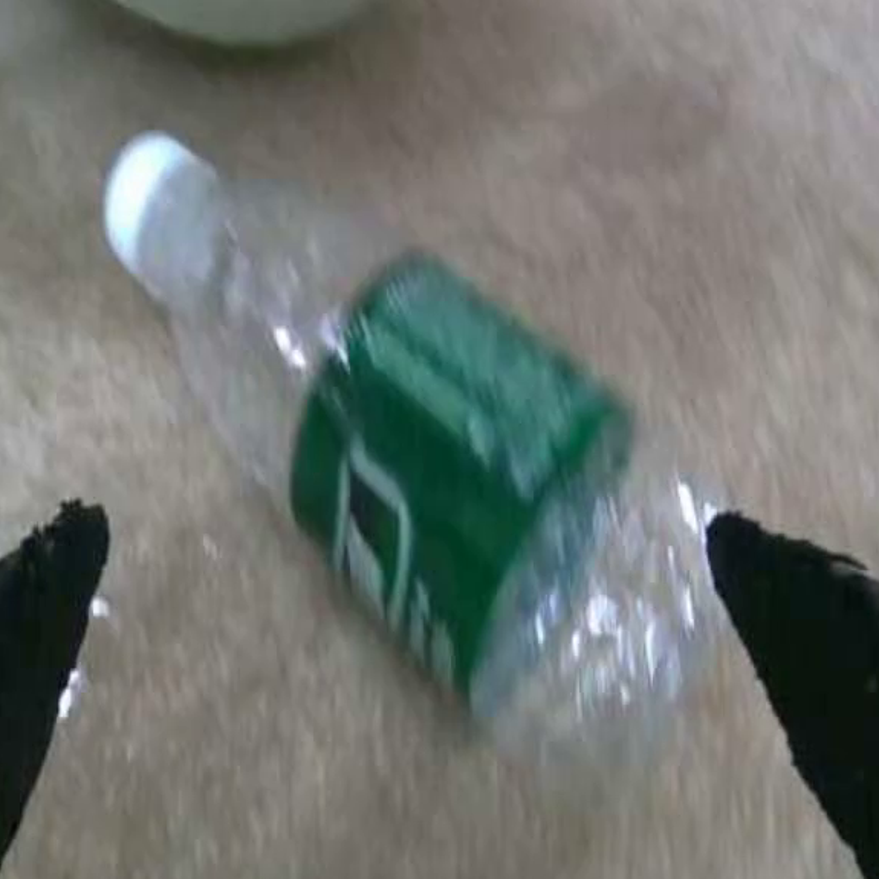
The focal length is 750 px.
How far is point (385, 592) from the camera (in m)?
0.169
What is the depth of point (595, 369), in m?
0.245
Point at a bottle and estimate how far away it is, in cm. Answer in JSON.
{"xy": [485, 489], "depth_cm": 15.2}
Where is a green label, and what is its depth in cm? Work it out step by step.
Position in the image: (450, 421)
Edge pixels: (314, 384), (528, 533)
Size in pixels = sqrt((528 - 314)**2 + (533 - 384)**2) = 261 px
Actual size ~ 5.6 cm
Depth = focal length * actual size / size in pixels = 750 * 5.6 / 261 = 16.1 cm
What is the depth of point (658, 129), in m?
0.314
